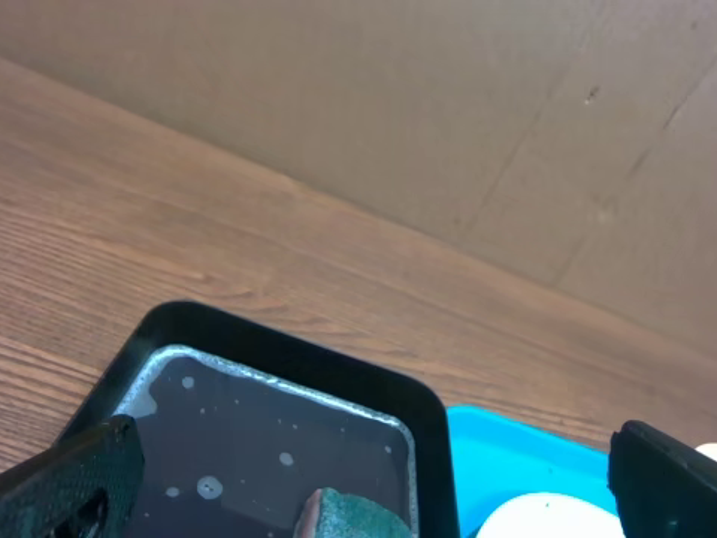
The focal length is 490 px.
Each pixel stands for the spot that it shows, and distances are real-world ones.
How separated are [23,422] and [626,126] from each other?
0.618 m

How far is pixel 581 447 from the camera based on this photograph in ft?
1.202

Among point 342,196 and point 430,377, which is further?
point 342,196

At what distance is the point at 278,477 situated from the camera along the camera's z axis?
260 mm

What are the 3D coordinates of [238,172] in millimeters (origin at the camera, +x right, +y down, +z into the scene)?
(-136, -110, 559)

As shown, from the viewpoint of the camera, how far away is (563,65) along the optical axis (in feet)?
1.726

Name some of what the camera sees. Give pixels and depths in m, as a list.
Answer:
- sponge (363,514): 0.233 m
- smaller black tray (286,347): 0.300 m

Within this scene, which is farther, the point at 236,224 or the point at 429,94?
the point at 429,94

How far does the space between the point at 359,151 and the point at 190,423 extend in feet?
1.337

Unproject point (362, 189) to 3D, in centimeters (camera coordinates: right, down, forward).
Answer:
(0.5, -10.1, 61.5)

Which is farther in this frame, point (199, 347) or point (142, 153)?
point (142, 153)

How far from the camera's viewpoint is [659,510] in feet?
0.257

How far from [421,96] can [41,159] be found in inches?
15.13

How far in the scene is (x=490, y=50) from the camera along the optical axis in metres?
0.526

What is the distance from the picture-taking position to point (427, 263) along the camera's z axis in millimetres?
557

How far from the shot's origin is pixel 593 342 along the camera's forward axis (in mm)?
559

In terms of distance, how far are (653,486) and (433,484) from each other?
21.3cm

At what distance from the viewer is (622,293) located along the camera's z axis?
0.655m
